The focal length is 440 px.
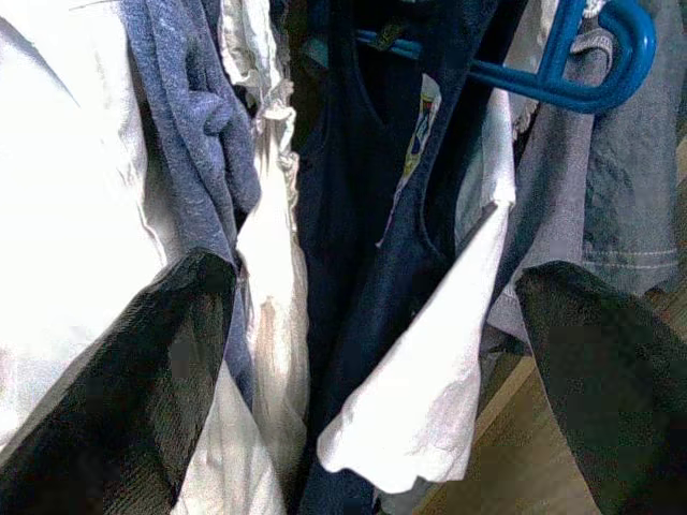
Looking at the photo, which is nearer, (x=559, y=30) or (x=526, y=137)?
(x=559, y=30)

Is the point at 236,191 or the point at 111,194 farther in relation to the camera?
the point at 236,191

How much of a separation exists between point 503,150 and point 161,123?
0.516ft

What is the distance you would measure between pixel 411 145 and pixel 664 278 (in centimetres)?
14.6

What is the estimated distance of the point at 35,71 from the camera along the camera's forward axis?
138mm

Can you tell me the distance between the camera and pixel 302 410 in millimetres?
400

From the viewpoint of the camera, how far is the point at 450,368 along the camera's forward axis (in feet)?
0.81

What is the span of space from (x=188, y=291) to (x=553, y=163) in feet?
0.62

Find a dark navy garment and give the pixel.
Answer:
[364, 215]

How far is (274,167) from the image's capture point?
275 mm

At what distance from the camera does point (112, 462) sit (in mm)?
57

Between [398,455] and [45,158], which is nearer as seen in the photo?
[45,158]

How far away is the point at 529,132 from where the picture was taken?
222mm

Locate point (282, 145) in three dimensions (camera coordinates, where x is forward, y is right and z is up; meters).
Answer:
(0.254, -0.034, 0.063)

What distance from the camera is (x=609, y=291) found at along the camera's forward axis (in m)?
0.08

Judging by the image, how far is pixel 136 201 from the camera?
165 millimetres

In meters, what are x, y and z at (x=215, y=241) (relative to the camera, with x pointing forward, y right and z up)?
(0.246, -0.071, 0.007)

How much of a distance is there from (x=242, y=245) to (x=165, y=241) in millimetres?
69
